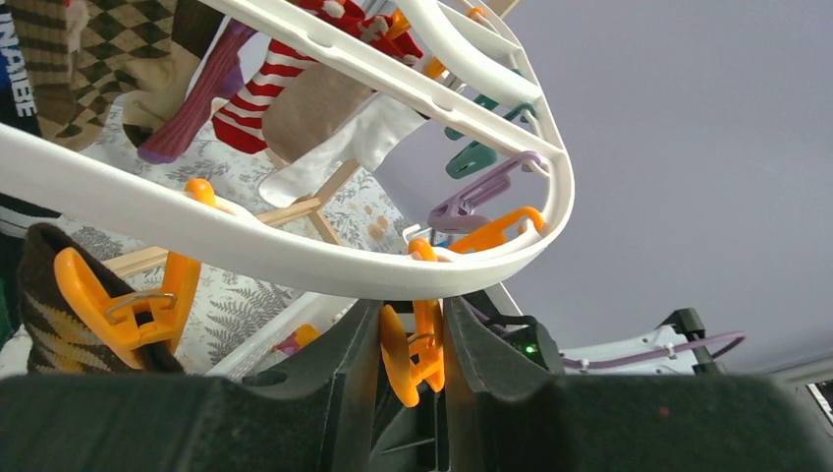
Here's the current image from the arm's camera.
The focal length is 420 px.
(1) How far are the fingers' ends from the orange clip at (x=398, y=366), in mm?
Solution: Something like 26 millimetres.
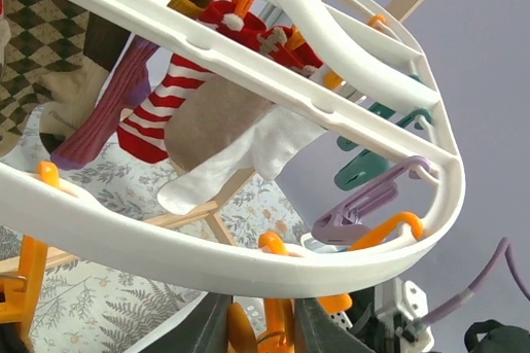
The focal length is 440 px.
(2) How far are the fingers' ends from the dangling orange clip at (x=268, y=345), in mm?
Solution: Something like 20 millimetres.
